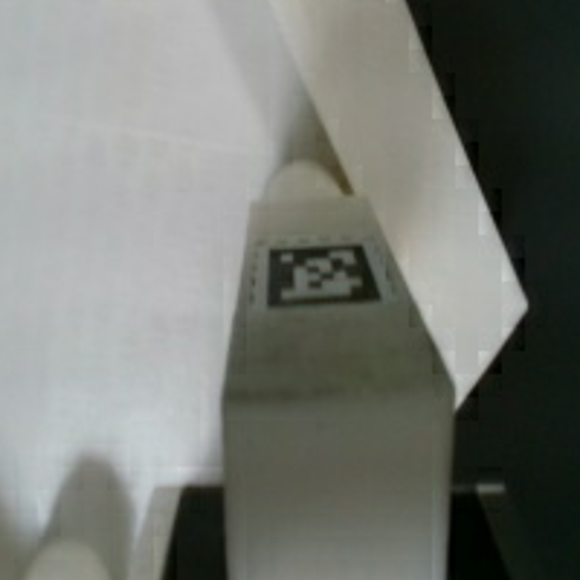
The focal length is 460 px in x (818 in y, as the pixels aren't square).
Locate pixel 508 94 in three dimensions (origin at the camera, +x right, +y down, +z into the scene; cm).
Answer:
(7.1, -3.6, 14.8)

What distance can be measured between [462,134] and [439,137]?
0.031m

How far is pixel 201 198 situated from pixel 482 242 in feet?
0.285

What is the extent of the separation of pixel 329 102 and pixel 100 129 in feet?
0.245

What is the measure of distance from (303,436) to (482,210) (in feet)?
0.290

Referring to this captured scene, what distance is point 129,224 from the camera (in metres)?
0.151

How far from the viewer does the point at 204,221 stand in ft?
0.497

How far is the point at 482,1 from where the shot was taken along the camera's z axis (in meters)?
0.144

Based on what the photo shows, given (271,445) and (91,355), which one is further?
(91,355)

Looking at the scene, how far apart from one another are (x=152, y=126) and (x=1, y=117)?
0.153ft

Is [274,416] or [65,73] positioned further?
[65,73]

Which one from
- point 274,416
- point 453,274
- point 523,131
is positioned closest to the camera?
point 274,416

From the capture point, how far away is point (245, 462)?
61mm

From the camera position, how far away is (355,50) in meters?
0.120

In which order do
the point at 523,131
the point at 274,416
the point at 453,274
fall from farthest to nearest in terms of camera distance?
the point at 523,131
the point at 453,274
the point at 274,416

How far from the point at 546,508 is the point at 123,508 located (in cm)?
15.6

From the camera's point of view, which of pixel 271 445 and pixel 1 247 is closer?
pixel 271 445

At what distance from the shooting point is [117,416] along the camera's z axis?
0.531 feet

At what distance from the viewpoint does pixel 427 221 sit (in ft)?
0.418

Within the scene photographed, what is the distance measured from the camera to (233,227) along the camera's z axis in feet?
0.498

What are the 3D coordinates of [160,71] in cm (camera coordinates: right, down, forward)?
(-4.0, -3.9, 14.4)

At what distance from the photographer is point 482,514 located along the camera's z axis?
8.0cm

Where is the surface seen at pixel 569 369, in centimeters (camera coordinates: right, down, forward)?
(10.0, 1.6, 16.3)
